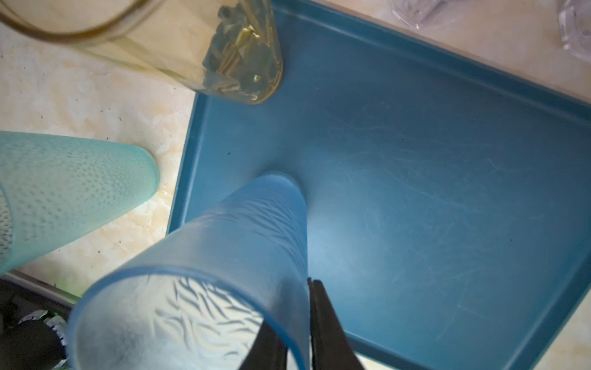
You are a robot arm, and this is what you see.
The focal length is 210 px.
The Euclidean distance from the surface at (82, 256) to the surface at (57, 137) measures seventeen centimetres.
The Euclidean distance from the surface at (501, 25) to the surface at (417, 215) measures sixteen centimetres.
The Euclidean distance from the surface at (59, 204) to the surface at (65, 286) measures twenty-one centimetres.
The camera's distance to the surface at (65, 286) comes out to twenty-five centimetres.
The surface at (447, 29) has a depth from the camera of seventeen centimetres.
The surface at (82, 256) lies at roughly twenty-five centimetres from the camera.
